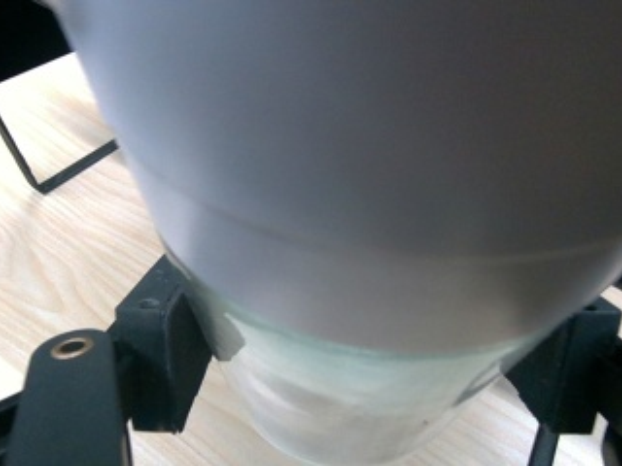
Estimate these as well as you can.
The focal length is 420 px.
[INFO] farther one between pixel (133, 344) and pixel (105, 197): Pixel (105, 197)
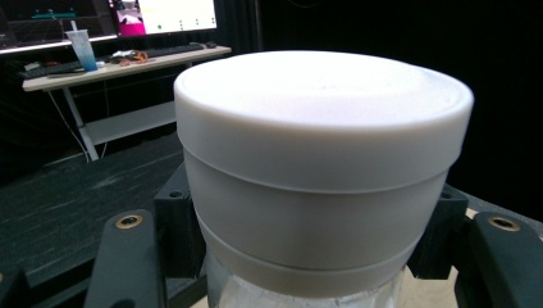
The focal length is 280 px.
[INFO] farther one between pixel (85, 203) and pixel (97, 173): Pixel (97, 173)
